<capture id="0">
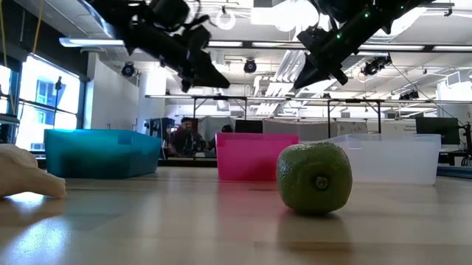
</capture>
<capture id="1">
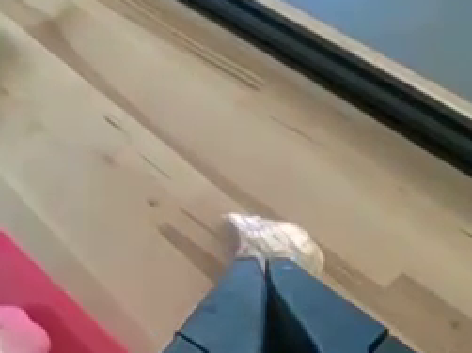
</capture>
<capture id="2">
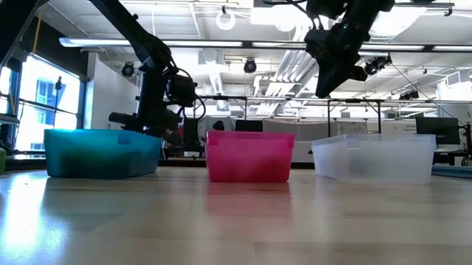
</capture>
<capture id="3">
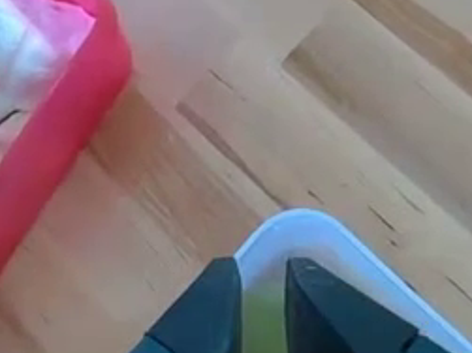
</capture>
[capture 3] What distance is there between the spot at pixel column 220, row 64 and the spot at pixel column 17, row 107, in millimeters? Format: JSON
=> {"estimate_mm": 92}
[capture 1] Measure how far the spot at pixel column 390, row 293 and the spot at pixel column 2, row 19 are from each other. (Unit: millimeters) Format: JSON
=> {"estimate_mm": 366}
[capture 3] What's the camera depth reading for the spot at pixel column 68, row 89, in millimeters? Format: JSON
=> {"estimate_mm": 230}
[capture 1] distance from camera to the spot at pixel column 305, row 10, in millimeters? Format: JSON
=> {"estimate_mm": 1694}
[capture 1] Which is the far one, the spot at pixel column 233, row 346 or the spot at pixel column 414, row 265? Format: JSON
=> {"estimate": "spot at pixel column 414, row 265"}
